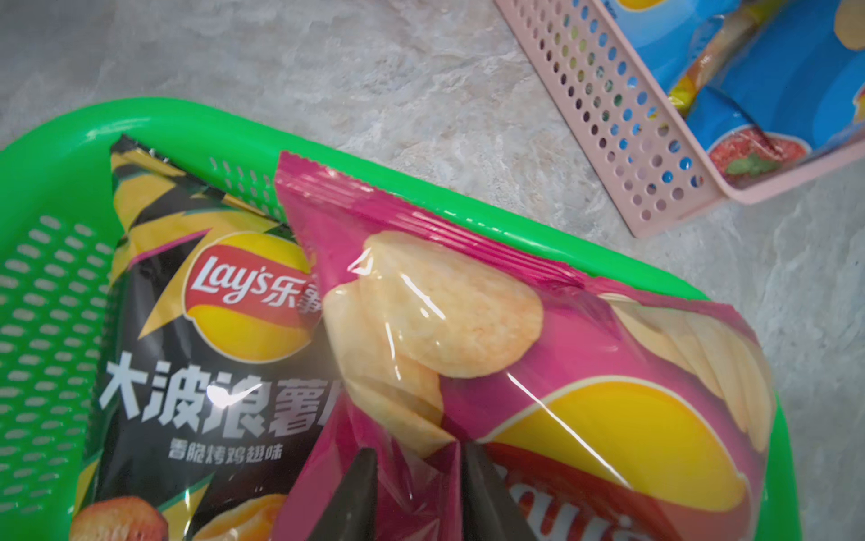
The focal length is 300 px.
Project the fingertip-to-green basket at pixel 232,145 vector onto the approach axis: how long is it? Give it in cm.
10.0 cm
Say how far the tool tip is from the magenta bag at pixel 608,386. Give it in cm.
5.9 cm
In the image seen by the wrist camera, must the arm shift upward or downward to aim at the green basket?
Up
To center the gripper on the green basket, go left or right?
Left
